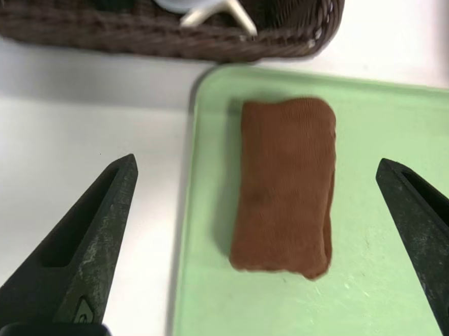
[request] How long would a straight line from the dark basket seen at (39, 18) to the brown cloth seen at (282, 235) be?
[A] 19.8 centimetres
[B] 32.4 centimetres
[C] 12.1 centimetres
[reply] [A]
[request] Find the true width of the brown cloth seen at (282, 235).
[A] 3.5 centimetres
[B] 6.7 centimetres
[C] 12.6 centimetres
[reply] [B]
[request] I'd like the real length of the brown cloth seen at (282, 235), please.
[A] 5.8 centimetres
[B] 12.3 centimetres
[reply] [B]
